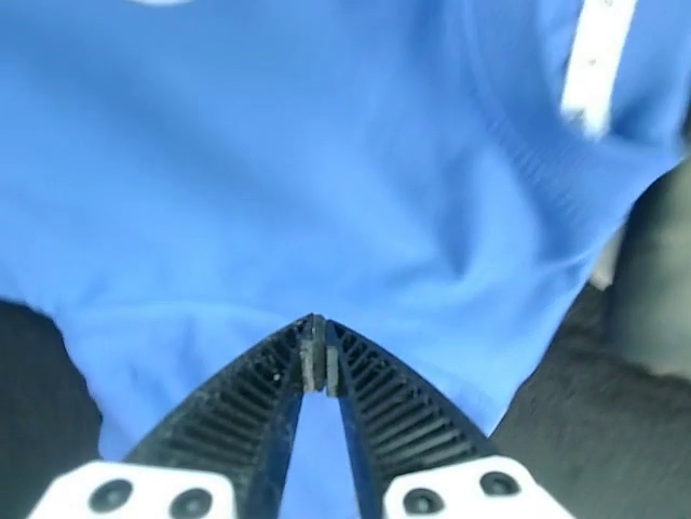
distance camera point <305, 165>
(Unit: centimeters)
about 15.9cm
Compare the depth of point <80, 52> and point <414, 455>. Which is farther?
point <80, 52>
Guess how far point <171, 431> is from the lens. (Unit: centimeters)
about 8.8cm
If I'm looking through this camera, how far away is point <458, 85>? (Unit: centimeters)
about 15.0cm
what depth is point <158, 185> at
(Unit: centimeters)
about 16.0cm
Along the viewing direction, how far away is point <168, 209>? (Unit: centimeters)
about 16.1cm
